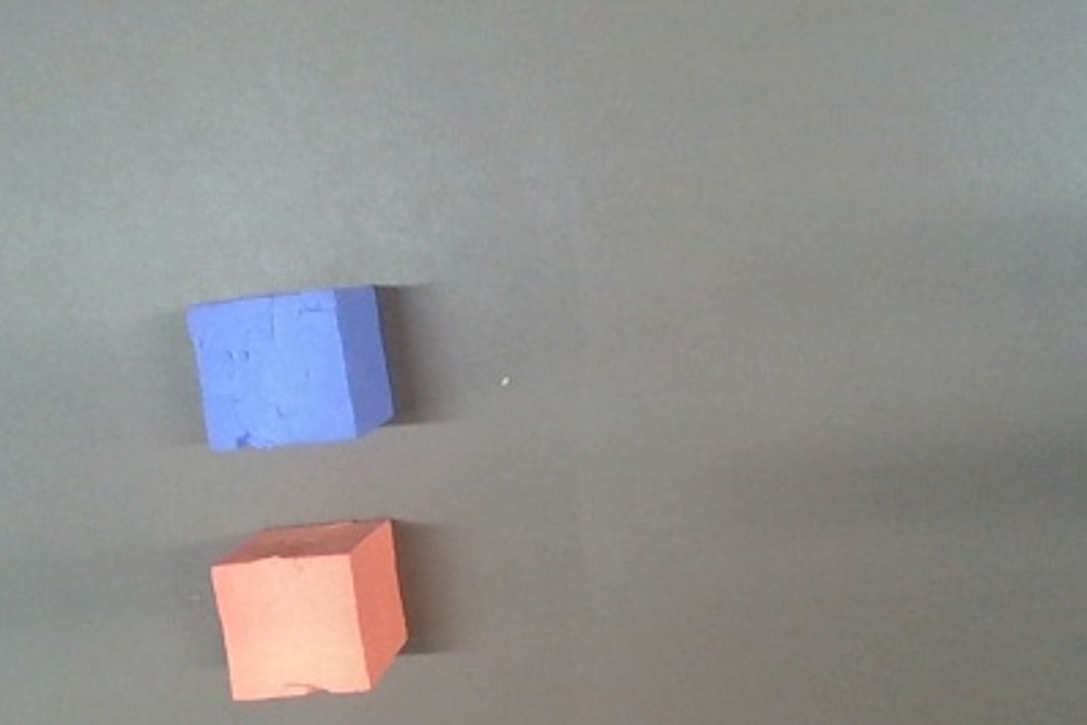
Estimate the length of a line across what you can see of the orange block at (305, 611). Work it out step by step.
True size ≈ 8.0 cm
Edges: (223, 622), (402, 599)
Apparent size = √((402 − 223)² + (622 − 599)²) = 180 px
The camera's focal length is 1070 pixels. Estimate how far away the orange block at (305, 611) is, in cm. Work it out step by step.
Depth = focal length × true size / apparent size = 1070 × 8.0 / 180 = 47.6 cm
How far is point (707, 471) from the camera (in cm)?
46.7
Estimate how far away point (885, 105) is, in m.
0.426
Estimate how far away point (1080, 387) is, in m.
0.442
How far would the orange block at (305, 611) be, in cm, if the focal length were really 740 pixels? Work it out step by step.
Depth = focal length × true size / apparent size = 740 × 8.0 / 180 = 32.9 cm
